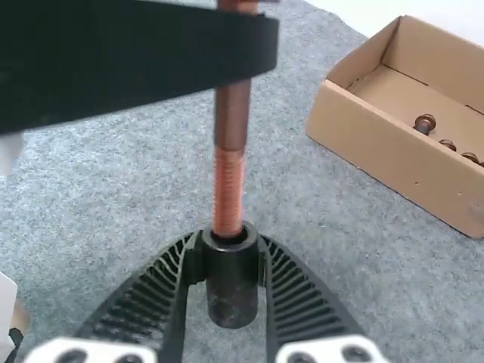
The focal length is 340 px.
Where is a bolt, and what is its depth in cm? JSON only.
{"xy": [426, 124], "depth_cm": 36.1}
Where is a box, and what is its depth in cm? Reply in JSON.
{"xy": [414, 69], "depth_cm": 42.9}
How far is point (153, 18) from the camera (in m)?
0.063
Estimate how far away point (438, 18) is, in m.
0.422
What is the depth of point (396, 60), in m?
0.435
